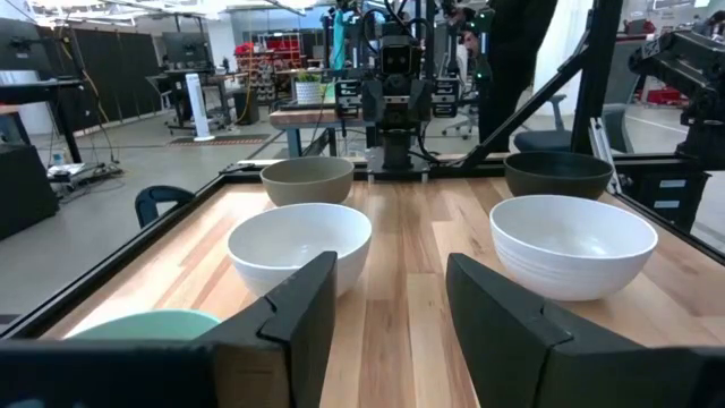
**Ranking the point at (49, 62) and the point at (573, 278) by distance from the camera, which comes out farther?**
point at (49, 62)

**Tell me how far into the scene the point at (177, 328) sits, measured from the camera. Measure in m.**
0.267

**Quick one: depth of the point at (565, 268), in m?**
0.319

